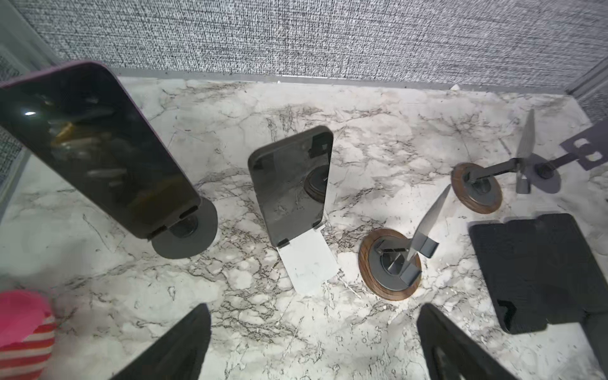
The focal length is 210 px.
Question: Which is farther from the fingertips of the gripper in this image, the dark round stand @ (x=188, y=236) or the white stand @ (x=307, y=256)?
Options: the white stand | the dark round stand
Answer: the dark round stand

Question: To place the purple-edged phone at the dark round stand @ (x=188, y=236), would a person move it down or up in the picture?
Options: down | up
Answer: down

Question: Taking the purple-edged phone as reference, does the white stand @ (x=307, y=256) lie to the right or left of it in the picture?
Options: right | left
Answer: right

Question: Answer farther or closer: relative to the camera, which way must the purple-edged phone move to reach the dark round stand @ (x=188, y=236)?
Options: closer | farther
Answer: farther

